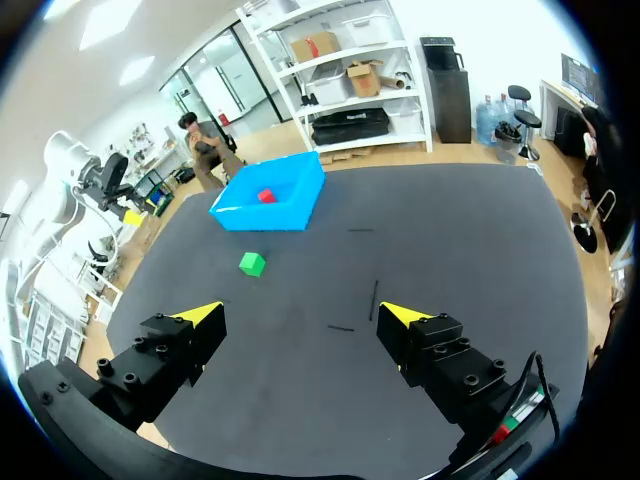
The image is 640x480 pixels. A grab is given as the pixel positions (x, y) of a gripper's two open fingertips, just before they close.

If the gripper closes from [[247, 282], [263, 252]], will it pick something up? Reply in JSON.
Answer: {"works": true}

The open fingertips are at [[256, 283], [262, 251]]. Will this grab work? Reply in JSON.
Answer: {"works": true}

